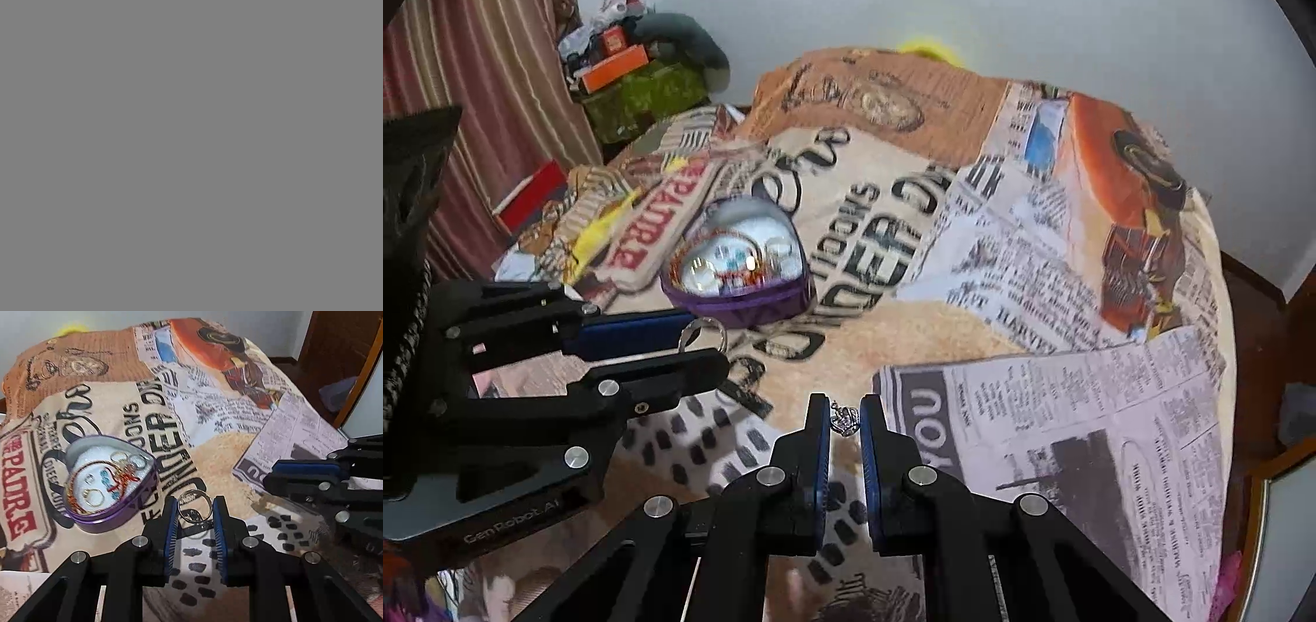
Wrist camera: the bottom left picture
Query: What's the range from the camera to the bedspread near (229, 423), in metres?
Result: 0.257 m
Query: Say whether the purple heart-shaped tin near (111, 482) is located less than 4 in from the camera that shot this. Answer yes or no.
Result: no
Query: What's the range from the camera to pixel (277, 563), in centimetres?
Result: 6.7 cm
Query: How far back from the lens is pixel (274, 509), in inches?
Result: 7.0 in
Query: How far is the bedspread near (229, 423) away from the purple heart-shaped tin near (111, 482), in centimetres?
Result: 16.0 cm
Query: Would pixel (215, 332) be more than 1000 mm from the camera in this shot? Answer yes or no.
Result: no
